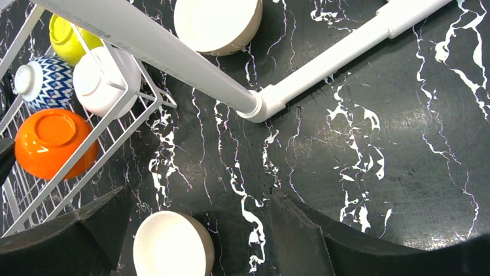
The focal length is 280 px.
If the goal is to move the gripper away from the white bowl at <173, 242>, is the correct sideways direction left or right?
Right
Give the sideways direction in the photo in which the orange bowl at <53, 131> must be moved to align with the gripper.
Right
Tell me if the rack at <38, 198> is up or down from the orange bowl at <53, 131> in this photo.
Down
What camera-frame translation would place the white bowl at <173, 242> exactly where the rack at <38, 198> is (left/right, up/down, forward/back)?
Left: 20.5 centimeters, up: 6.0 centimeters, forward: 1.7 centimeters
